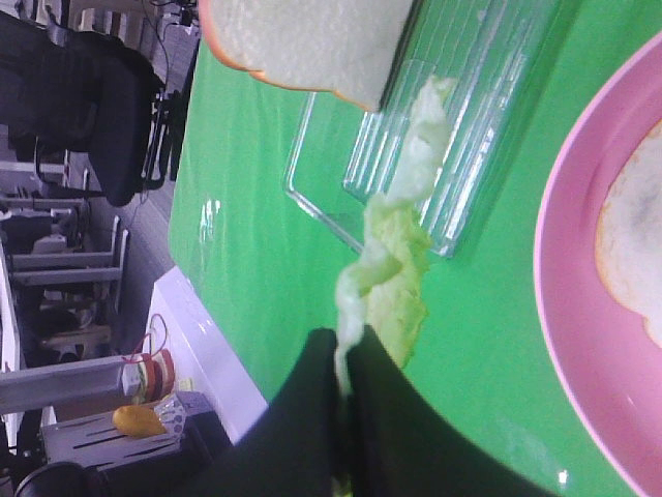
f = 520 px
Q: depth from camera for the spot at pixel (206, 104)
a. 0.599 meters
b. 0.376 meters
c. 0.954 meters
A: a
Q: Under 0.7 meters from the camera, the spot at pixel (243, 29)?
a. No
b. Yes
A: b
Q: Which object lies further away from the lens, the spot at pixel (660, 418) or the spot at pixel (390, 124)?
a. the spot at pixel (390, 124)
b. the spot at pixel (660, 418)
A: a
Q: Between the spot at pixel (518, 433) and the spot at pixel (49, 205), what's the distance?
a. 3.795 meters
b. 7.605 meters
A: a
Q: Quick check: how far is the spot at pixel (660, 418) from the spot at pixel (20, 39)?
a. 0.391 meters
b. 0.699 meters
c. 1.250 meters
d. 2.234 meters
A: d
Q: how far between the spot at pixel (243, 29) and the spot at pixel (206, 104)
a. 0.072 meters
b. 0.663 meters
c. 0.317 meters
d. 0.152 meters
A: c
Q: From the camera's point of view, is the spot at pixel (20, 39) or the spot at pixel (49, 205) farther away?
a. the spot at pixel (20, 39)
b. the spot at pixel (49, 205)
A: b
